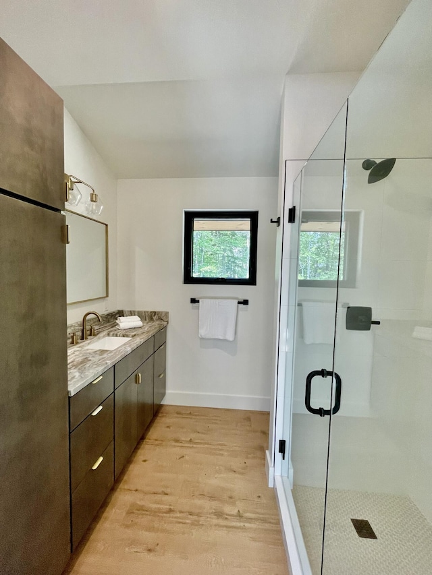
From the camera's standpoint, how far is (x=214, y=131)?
6.16 feet

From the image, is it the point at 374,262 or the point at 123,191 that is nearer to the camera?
the point at 374,262

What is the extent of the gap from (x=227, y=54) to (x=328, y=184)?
888mm

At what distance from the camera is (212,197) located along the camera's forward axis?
2414 millimetres

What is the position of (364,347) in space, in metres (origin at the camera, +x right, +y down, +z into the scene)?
(0.91, 0.37, 1.46)

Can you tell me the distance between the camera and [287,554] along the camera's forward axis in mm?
1172

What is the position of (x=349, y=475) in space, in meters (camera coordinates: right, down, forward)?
(0.73, 1.02, 1.30)

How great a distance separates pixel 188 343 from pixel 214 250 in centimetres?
101

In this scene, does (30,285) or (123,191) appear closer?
(30,285)

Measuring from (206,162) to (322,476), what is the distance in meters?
2.40

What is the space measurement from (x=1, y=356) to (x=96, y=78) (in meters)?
1.67

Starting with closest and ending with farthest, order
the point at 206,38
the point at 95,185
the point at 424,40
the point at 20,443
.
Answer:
the point at 20,443, the point at 424,40, the point at 206,38, the point at 95,185

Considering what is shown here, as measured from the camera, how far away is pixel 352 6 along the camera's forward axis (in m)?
1.08

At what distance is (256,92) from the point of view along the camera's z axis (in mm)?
1555

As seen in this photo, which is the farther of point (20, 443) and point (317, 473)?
point (317, 473)

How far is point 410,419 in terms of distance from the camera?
136 centimetres

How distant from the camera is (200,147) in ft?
6.70

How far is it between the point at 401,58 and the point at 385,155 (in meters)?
0.42

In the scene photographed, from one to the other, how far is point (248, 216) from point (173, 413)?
6.97ft

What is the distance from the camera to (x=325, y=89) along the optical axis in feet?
4.75

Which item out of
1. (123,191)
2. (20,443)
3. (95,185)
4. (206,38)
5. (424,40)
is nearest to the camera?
(20,443)

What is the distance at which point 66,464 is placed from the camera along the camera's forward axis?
1018 millimetres

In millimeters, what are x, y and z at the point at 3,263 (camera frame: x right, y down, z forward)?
(-637, -73, 719)
